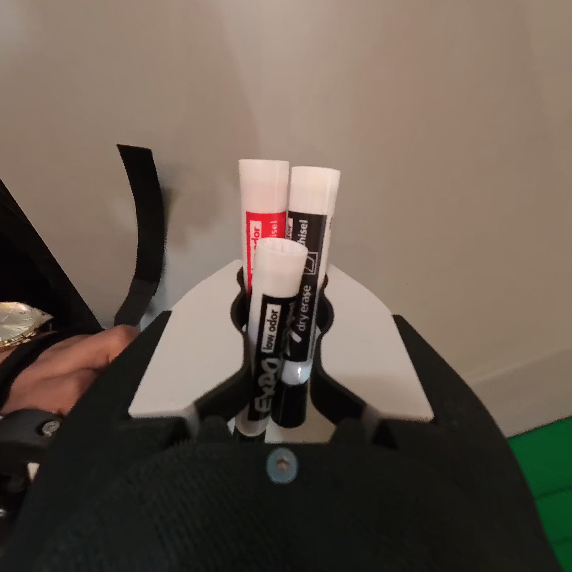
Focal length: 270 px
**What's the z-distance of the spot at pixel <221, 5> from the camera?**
16.7 cm

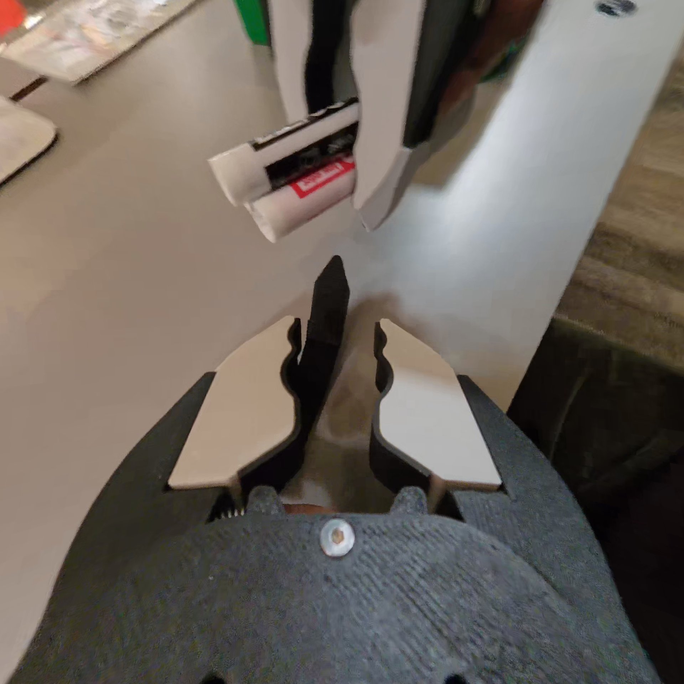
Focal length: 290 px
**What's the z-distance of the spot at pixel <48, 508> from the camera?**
16.1 cm

